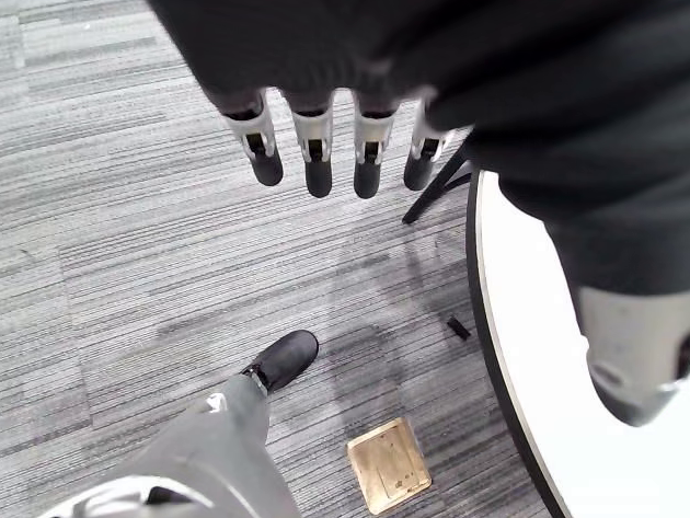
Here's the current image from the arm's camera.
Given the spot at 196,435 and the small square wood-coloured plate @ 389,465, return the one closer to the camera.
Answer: the spot at 196,435
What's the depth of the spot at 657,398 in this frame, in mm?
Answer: 71 millimetres
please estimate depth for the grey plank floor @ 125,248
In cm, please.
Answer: 57 centimetres
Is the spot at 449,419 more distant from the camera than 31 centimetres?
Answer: yes
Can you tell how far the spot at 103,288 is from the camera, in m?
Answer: 0.55 metres
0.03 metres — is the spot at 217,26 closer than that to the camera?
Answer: no
